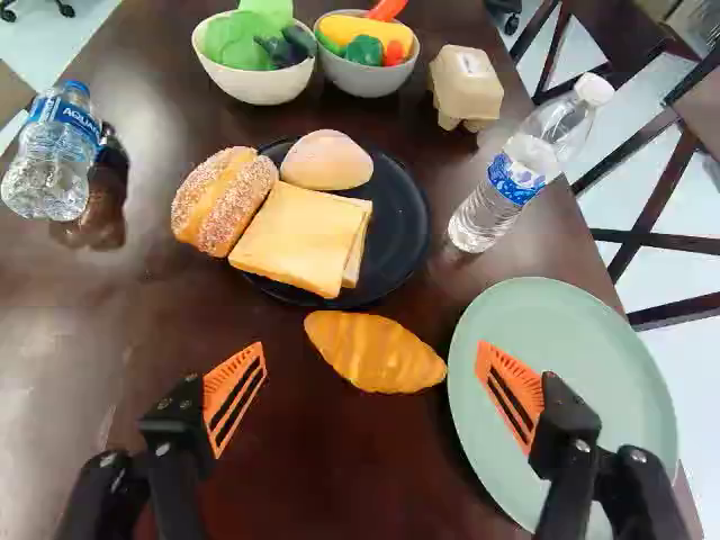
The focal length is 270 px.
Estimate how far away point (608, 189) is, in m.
1.570
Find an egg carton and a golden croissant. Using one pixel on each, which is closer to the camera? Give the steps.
Egg carton: at (465, 83), depth ~ 38.6 cm
Golden croissant: at (375, 351), depth ~ 23.4 cm
Compare the depths: 23.4 < 38.6
Answer: golden croissant
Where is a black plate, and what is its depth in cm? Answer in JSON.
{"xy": [394, 259], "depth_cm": 31.8}
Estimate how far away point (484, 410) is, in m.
0.262
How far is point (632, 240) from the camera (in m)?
0.532
